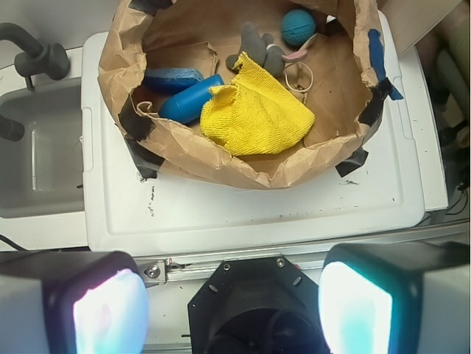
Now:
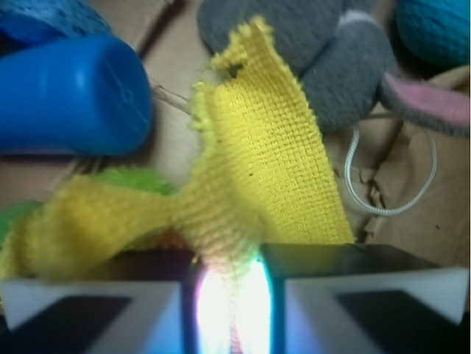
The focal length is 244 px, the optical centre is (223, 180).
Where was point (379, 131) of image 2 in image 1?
[292, 70]
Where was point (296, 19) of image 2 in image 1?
[257, 53]
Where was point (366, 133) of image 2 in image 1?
[289, 72]
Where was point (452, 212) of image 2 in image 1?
[332, 84]
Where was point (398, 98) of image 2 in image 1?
[286, 59]
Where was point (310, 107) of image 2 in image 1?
[269, 71]
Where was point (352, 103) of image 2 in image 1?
[278, 65]
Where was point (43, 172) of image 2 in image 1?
[196, 128]
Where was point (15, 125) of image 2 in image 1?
[202, 102]
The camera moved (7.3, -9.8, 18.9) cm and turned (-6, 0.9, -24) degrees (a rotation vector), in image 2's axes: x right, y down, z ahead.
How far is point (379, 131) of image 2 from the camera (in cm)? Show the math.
In image 1: (292, 70)
Lens distortion: too large to triangulate
Depth ≈ 9.2 cm
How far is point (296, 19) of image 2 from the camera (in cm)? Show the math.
In image 1: (257, 53)
Lens distortion: too large to triangulate
Depth ≈ 5.8 cm
